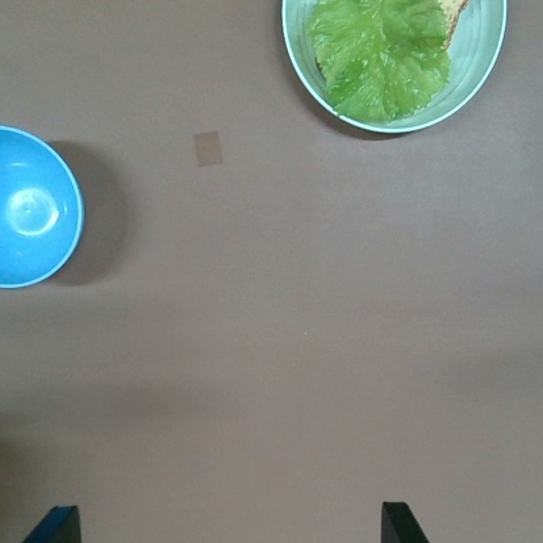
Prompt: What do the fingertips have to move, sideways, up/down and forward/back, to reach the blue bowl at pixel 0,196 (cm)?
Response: 23.6 to the left, 15.0 up, 31.8 forward

